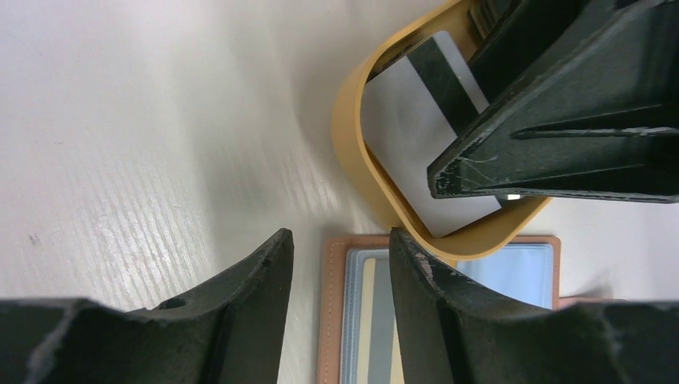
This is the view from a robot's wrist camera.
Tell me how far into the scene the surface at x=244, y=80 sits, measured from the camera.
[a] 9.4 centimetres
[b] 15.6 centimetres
b
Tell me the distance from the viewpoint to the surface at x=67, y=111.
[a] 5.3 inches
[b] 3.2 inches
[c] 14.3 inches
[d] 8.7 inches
a
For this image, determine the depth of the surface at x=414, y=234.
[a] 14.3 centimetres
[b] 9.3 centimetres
a
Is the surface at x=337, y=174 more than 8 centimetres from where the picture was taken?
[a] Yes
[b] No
a
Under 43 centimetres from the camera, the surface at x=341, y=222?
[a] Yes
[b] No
a
